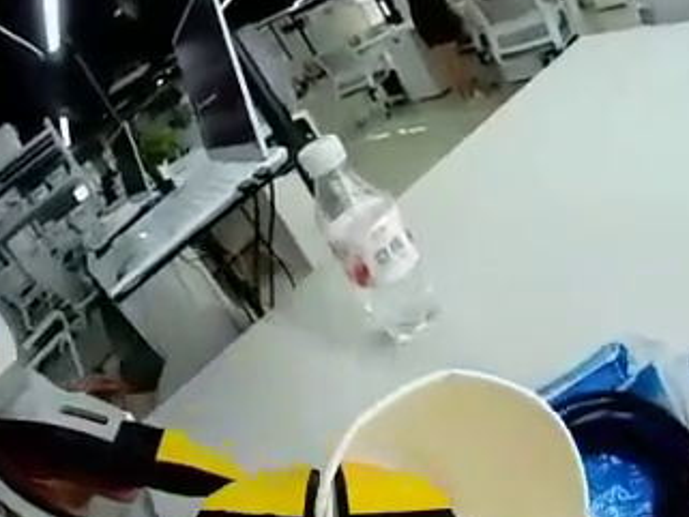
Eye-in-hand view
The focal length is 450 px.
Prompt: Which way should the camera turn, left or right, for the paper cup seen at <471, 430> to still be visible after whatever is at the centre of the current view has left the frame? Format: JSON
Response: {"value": "right"}

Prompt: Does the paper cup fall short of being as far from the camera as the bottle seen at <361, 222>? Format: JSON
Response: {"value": "yes"}

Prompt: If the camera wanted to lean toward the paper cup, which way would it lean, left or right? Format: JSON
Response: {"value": "right"}

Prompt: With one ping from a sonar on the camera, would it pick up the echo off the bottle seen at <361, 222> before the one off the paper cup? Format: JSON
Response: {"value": "no"}

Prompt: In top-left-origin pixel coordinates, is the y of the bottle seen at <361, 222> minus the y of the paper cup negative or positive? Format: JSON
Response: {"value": "negative"}

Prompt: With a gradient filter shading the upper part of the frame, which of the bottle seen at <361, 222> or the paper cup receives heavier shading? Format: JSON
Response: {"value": "the bottle"}

